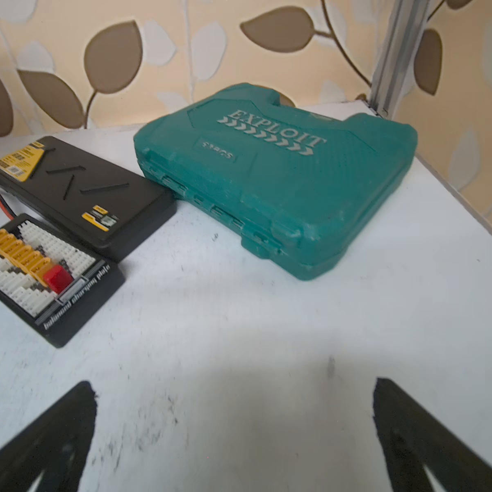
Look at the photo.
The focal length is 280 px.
How far across, left or right, is the black flat box @ (x=84, y=192) from the jaws? Report lengths in inches.
left 5.9
Looking down from my wrist, is the green tool case @ (x=275, y=169) off to my left?
no
In order to align with the black charging plate @ (x=38, y=276), should the arm translate left or right?
left
up or down in the picture so the gripper points at the green tool case @ (x=275, y=169)
up
What forward advance puts the fingertips level with the black flat box @ (x=84, y=192)? Report lengths in inches. Leave out the unit.
8.1
